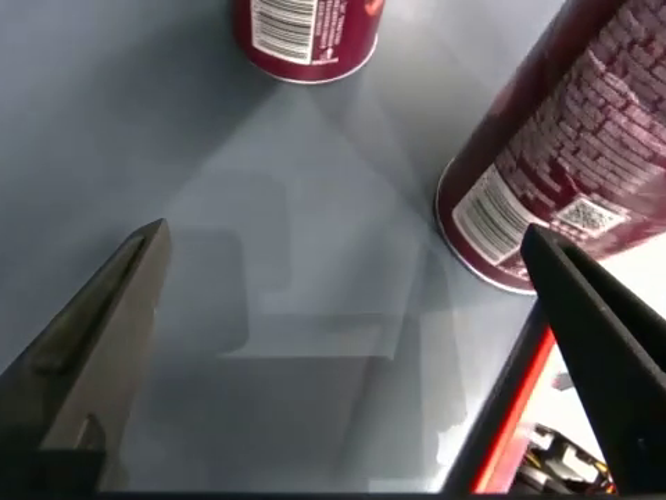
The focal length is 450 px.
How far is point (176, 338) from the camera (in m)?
0.153
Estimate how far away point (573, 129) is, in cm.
10.4
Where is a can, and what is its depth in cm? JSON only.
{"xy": [308, 39], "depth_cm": 17.6}
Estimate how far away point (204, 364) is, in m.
0.151
